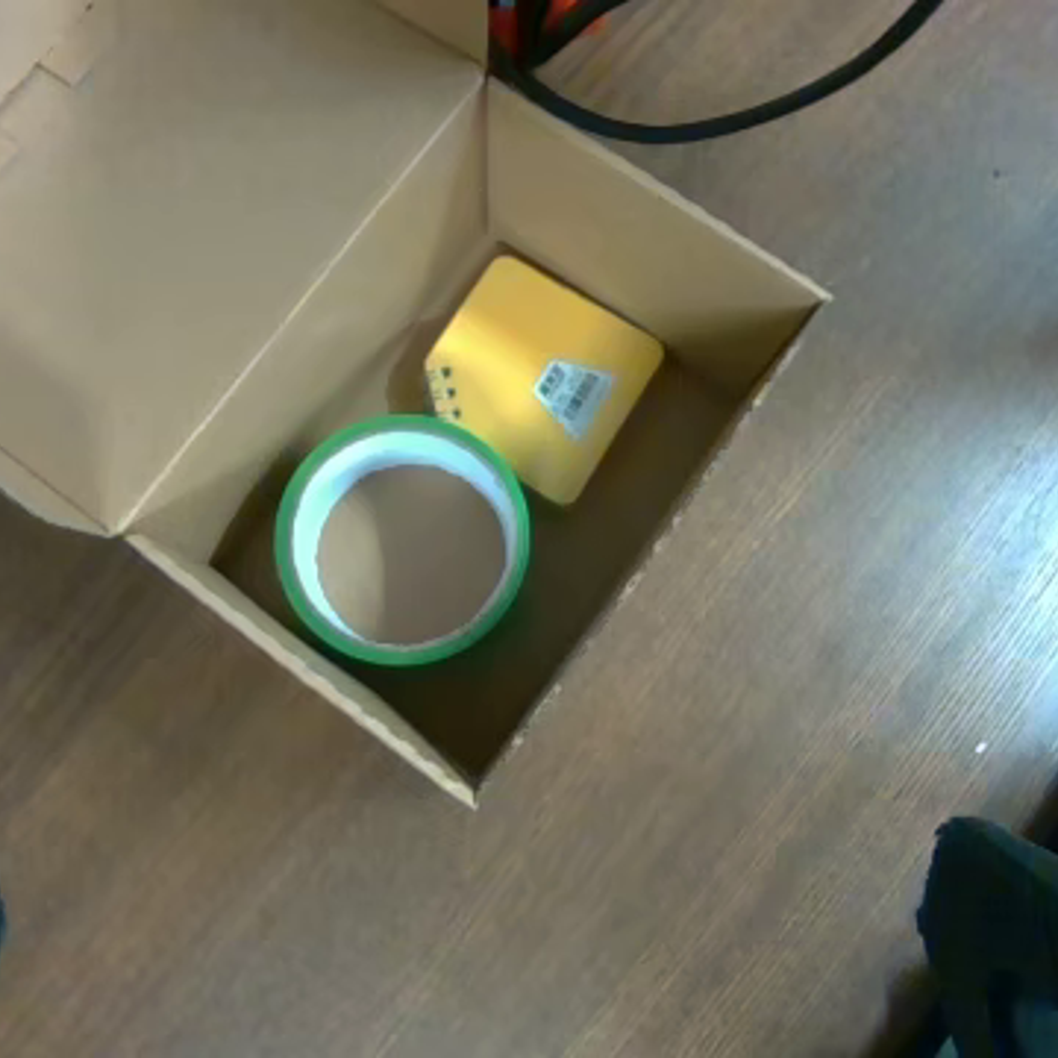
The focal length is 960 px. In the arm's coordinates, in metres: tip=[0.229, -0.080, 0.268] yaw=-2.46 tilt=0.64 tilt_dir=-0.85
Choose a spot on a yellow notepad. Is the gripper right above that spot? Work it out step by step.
Yellow notepad: pixel (539, 365)
Going straight down, the gripper lands at: (489, 750)
Offset right in the picture: about 0.019 m
Offset up in the picture: about 0.150 m
Picture right, in the arm's axes = (cos(yaw), sin(yaw)) = (cos(-2.46), sin(-2.46)) = (-0.777, -0.630)
Picture up, in the arm's axes = (-sin(yaw), cos(yaw)) = (0.630, -0.777)
Move = offset right * picture right + offset up * picture up = 0.019 * (-0.777, -0.630) + 0.150 * (0.630, -0.777) = (0.080, -0.129) m
Goal = tip + move = (0.229, -0.080) + (0.080, -0.129) = (0.309, -0.209) m
Length of the move = sqrt(0.080^2 + (-0.129)^2) = 0.152 m
Lined up (within 0.02 m)? 0.152 >= 0.02, so no
